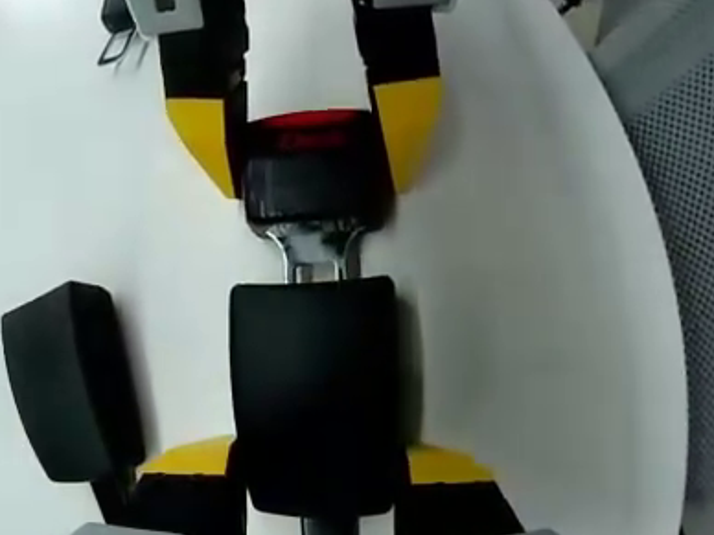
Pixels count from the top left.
Prompt: How far away does point [584, 92] sit from the point where this was shot in cm?
Response: 16.4 cm

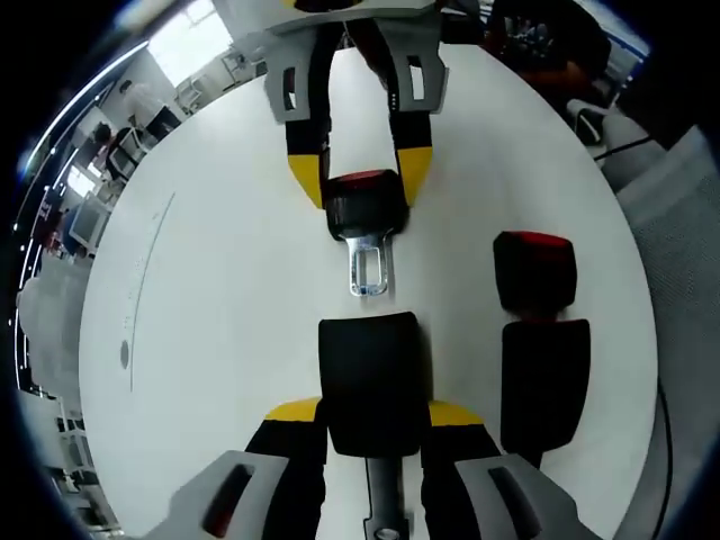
Prompt: How far away does point [278, 200] sit from the point where this was shot in cm?
Response: 18.9 cm

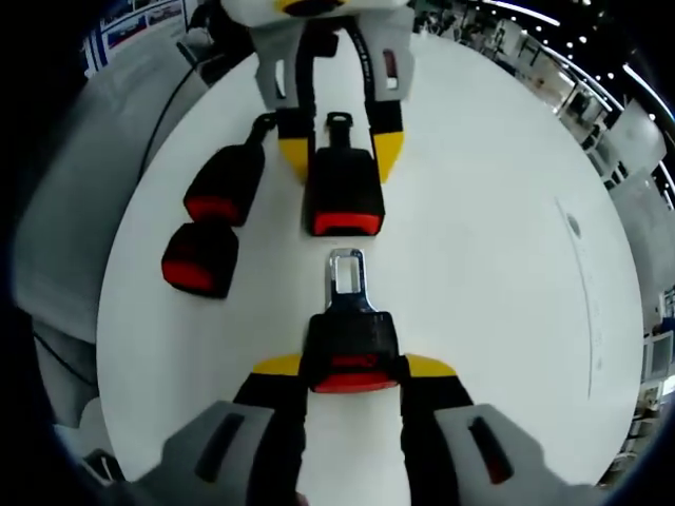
Prompt: How far away does point [186, 110] sit from the point where this was shot in cm?
Response: 24.5 cm

